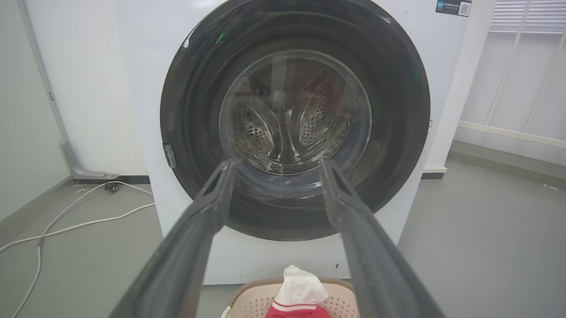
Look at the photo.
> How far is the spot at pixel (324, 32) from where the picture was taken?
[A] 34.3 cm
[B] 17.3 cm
A
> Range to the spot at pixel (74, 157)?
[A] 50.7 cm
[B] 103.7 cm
B
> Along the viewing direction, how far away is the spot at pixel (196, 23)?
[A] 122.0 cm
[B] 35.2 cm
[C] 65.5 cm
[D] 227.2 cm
B
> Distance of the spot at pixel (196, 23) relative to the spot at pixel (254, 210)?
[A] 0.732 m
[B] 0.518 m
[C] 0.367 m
C
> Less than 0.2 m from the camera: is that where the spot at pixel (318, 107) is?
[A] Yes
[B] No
B
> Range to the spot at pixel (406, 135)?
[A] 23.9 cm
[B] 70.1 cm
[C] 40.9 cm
C
